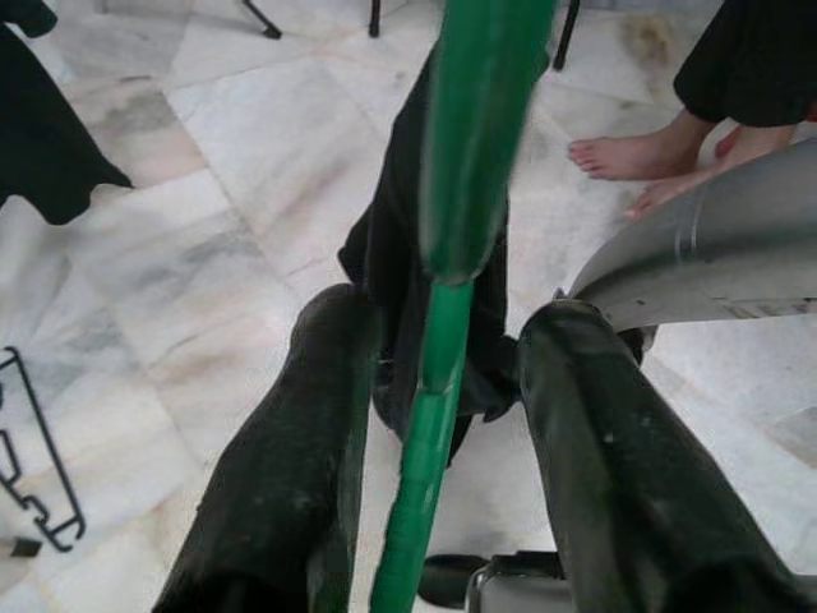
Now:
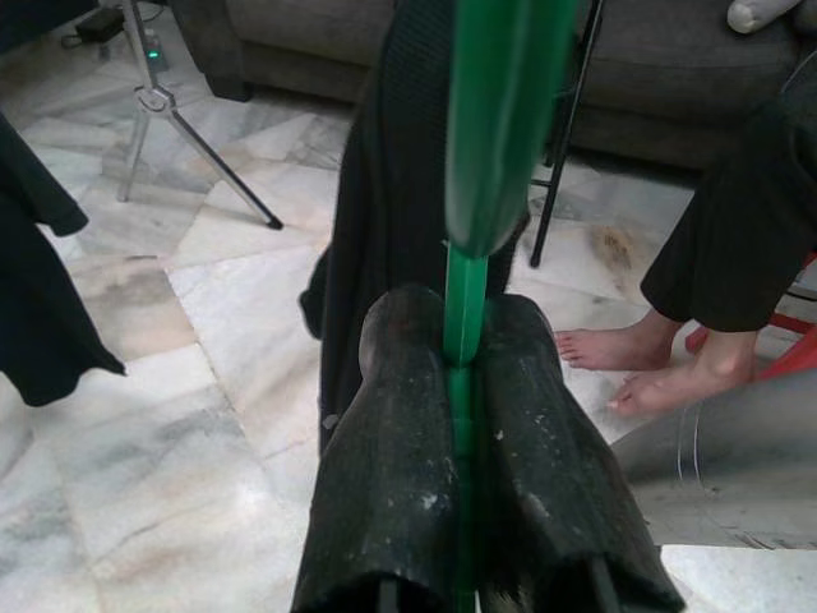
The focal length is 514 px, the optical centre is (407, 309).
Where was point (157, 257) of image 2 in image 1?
[151, 77]
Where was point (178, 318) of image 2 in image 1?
[184, 143]
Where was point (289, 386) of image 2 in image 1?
[303, 208]
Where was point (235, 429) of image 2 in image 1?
[255, 251]
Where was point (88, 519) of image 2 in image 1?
[135, 333]
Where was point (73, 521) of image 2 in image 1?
[123, 335]
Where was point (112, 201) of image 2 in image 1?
[91, 12]
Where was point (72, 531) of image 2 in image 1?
[123, 343]
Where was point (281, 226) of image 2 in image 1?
[279, 35]
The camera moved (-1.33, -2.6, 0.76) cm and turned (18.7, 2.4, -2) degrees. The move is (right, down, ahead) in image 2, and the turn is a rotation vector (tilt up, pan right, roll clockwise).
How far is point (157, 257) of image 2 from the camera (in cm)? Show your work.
Same point in image 1: (151, 77)
Lens distortion: small
Corrected for the turn = (151, 77) rotated by (-18.7, -2.4, 2) degrees = (152, 248)
Shift in y = 248 − 257 = -9 px, too small to triangulate
Estimated depth ≈ 113.2 cm
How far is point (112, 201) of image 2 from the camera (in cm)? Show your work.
Same point in image 1: (91, 12)
Lens distortion: small
Corrected for the turn = (91, 12) rotated by (-18.7, -2.4, 2) degrees = (108, 192)
Shift in y = 192 − 201 = -9 px, too small to triangulate
Estimated depth ≈ 124.9 cm
